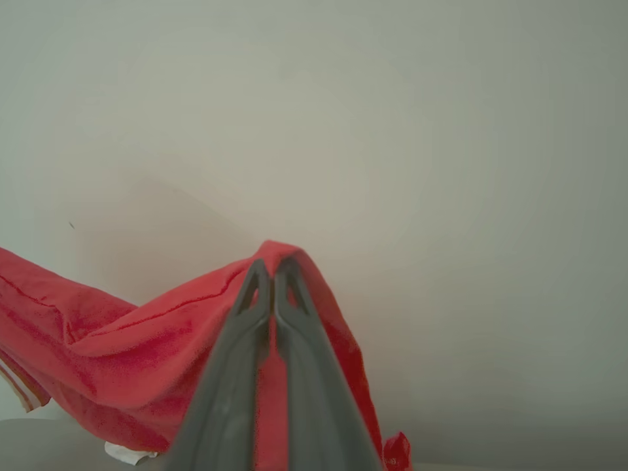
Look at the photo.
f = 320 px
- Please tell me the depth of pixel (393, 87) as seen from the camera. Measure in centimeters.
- 24.1 cm
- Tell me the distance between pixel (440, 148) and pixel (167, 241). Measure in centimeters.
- 28.3 cm
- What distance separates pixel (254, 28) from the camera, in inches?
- 9.7 in
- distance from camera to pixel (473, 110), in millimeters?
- 234 mm
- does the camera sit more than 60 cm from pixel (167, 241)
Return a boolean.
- False
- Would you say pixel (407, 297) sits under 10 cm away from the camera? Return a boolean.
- False
